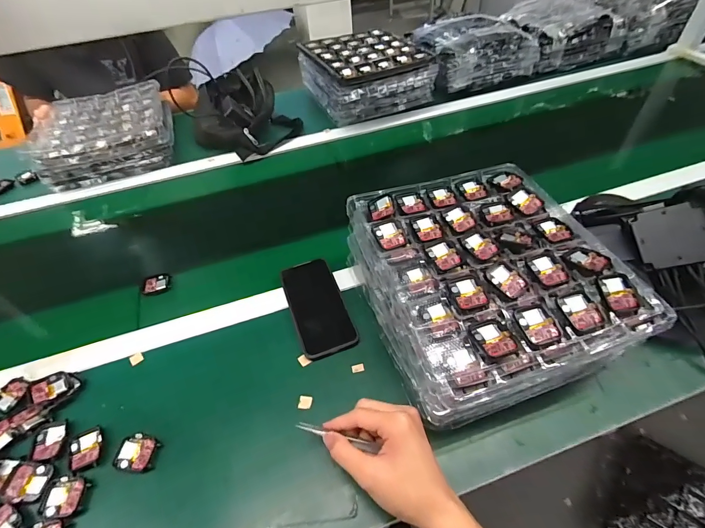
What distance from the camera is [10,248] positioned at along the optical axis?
1.025 m

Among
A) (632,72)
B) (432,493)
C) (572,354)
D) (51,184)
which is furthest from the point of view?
(632,72)

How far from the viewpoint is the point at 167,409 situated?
0.455 meters

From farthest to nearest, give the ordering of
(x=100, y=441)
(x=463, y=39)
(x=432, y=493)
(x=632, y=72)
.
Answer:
(x=632, y=72)
(x=463, y=39)
(x=100, y=441)
(x=432, y=493)

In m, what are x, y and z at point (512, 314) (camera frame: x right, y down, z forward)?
(0.167, 0.053, 0.384)

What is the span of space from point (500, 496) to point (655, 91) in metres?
1.335

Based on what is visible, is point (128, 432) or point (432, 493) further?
point (128, 432)

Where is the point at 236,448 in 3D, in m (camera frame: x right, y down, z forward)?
(-0.146, 0.231, 0.459)

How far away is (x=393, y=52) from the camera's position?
2.964ft

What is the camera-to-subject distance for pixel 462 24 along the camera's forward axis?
1013 mm

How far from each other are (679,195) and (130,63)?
1333mm

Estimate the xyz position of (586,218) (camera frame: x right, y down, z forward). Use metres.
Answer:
(0.370, -0.071, 0.580)

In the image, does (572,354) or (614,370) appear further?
(614,370)

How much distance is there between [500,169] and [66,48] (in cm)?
124.8

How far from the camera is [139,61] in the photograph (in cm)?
109.0

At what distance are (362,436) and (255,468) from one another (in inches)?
6.29

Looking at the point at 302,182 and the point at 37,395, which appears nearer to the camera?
the point at 37,395

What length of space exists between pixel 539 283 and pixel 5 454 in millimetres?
646

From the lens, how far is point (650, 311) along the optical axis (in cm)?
38.2

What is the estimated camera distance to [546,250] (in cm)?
44.1

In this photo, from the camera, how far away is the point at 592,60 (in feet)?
3.530

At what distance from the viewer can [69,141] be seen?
0.789 meters

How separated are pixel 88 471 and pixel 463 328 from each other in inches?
17.60
